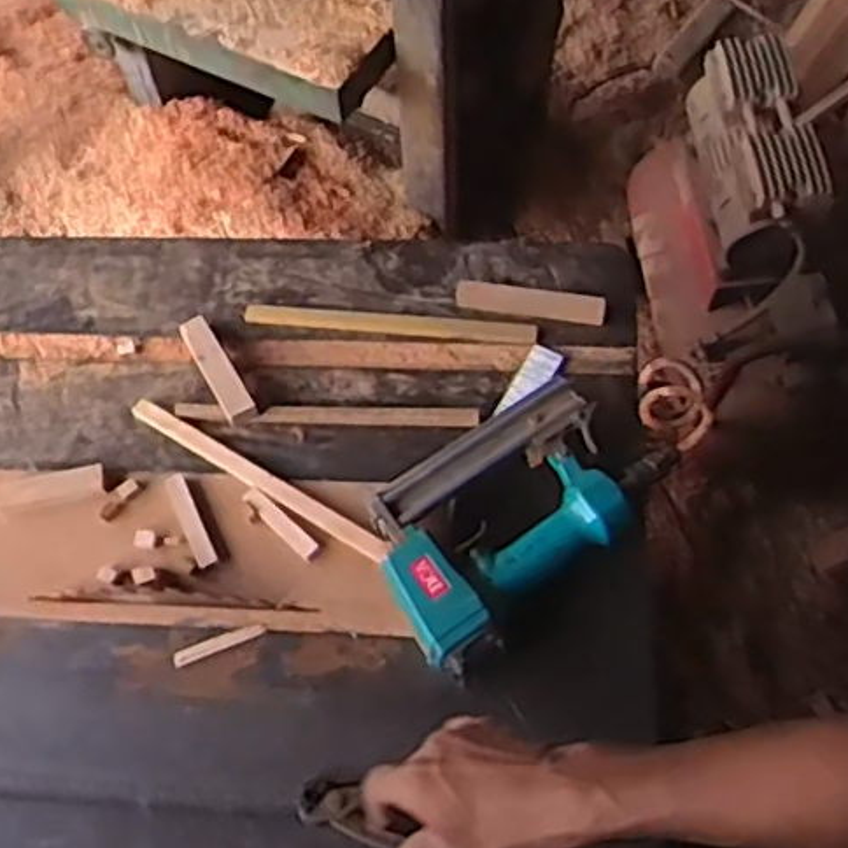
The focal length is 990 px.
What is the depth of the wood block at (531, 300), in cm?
92.0
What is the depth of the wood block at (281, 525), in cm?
83.8
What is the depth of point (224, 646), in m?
0.786
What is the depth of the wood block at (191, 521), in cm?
84.4
